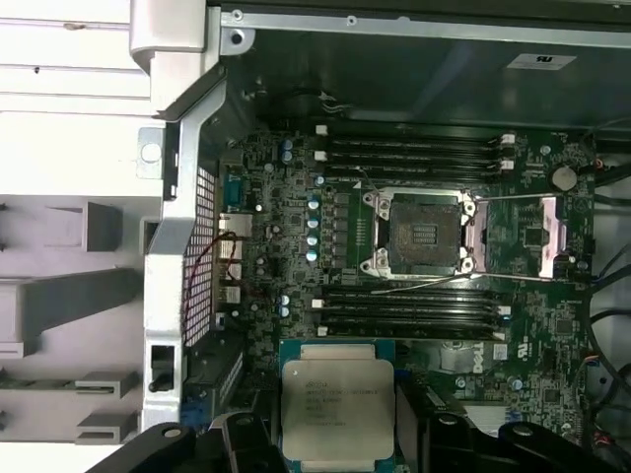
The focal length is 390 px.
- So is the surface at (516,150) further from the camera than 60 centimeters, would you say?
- no
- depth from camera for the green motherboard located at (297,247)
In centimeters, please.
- 32.1 centimeters
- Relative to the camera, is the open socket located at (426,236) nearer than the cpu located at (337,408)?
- no
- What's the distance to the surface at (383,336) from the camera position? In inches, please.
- 12.2 inches
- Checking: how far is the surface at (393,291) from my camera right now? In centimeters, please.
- 32.1 centimeters
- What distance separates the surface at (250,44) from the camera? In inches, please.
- 6.7 inches
